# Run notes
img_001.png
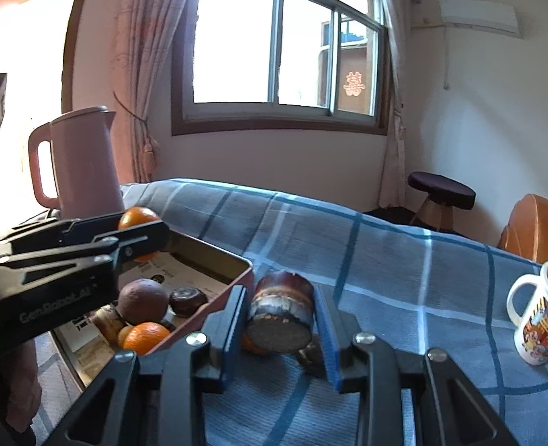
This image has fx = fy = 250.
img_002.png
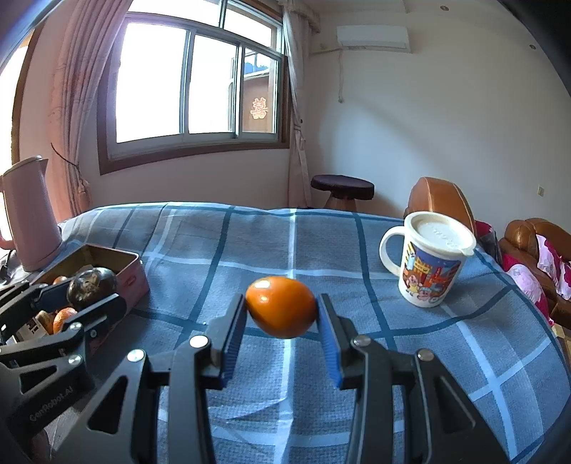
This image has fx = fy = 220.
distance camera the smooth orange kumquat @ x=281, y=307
4.1 in
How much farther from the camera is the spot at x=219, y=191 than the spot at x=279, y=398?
58.7 in
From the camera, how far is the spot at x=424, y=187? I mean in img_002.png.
42.4 in
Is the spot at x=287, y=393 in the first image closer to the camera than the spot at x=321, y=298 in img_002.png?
no
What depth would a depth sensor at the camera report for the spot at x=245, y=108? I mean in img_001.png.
50.9 in
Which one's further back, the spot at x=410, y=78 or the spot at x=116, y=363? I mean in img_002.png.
the spot at x=410, y=78
